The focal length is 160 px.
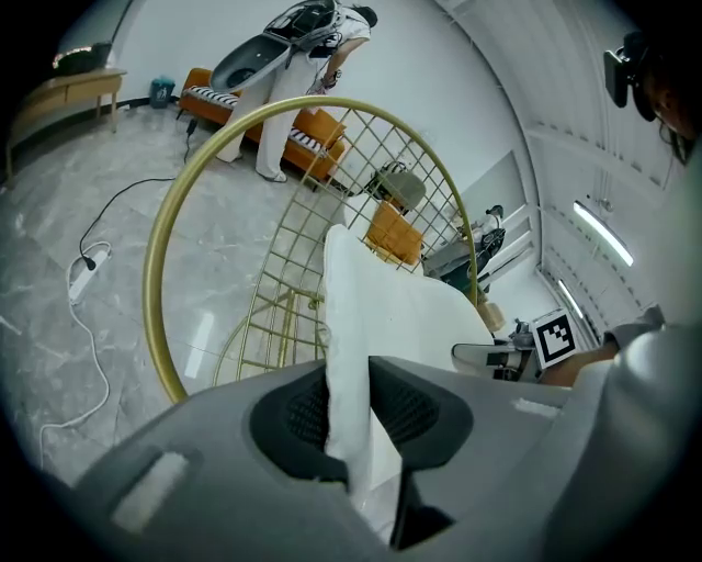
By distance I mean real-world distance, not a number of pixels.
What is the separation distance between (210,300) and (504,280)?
642.1 cm

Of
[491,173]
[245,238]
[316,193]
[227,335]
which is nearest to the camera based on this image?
[227,335]

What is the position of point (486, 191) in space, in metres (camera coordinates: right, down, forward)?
(2.221, -1.457, 2.146)

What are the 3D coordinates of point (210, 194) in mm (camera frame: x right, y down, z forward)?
(-815, -473, 701)

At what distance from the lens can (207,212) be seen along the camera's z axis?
65.1cm

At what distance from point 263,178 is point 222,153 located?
389 mm

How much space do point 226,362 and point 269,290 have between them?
1.219 feet

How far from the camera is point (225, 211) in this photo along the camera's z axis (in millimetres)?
733

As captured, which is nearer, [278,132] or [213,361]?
[213,361]

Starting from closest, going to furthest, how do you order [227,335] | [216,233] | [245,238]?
1. [227,335]
2. [216,233]
3. [245,238]

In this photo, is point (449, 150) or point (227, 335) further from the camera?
point (449, 150)

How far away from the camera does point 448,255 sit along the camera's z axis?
2208 mm

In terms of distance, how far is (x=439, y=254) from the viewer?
2.30 meters

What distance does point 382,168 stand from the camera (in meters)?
1.37

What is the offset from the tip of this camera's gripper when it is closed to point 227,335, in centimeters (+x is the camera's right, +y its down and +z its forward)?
(-45.4, 14.9, 37.4)

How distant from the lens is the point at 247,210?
0.85 meters

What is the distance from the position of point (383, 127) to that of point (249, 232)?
76.22 inches

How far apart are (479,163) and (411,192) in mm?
1748

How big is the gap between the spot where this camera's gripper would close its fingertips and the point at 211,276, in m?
0.73

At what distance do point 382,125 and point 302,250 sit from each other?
1821 mm

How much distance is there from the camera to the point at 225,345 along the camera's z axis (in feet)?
1.51

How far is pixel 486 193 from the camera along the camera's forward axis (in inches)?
85.72

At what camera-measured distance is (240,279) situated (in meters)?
0.63

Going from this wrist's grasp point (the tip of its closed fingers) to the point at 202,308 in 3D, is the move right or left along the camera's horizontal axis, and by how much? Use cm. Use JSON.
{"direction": "left", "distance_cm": 54.9}

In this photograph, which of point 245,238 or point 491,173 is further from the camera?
point 491,173

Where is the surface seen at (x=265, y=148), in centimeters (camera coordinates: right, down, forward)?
(-63.3, -93.4, 92.7)

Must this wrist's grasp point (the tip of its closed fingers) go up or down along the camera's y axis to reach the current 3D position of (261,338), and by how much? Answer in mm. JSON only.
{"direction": "down", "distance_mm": 181}
